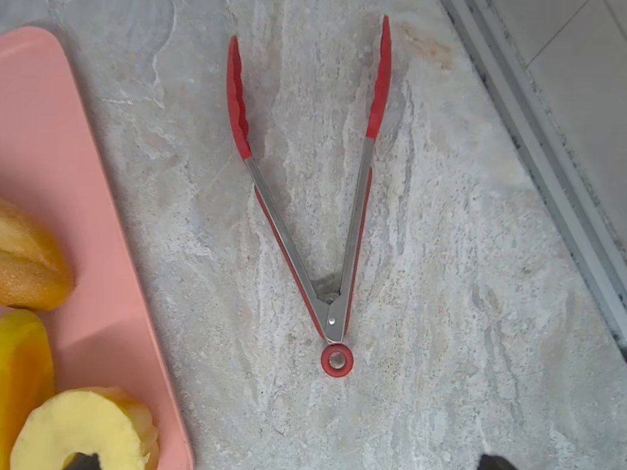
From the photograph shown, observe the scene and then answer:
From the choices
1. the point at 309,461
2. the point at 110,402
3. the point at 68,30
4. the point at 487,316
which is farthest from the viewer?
the point at 68,30

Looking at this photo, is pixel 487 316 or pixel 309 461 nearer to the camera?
pixel 309 461

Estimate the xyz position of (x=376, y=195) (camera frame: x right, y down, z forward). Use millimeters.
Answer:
(48, -27, 322)

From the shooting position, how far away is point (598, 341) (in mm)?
308

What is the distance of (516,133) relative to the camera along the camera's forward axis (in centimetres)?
34.9

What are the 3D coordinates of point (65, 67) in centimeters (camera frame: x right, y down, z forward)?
(-20.9, -13.0, 32.7)

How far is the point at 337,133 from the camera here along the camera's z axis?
1.079 ft

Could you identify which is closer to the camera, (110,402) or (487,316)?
(110,402)

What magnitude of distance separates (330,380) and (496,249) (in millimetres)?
157

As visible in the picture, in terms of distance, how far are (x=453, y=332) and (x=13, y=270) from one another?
315 mm

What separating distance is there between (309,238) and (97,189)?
6.85 inches

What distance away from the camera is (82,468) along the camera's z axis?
7.8 cm

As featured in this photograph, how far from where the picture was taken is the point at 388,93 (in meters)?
0.311

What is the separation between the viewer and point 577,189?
0.349 metres

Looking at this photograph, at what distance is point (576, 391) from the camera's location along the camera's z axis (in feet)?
0.991

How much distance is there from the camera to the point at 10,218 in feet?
0.884

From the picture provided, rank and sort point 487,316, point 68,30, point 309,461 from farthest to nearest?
point 68,30 → point 487,316 → point 309,461

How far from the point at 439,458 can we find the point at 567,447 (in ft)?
0.298

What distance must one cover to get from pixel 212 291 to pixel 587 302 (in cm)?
28.3

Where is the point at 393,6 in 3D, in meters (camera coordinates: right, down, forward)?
(0.064, -0.176, 0.348)

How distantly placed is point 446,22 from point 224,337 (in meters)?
0.298

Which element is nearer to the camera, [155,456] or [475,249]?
[155,456]

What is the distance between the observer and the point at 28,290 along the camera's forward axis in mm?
263
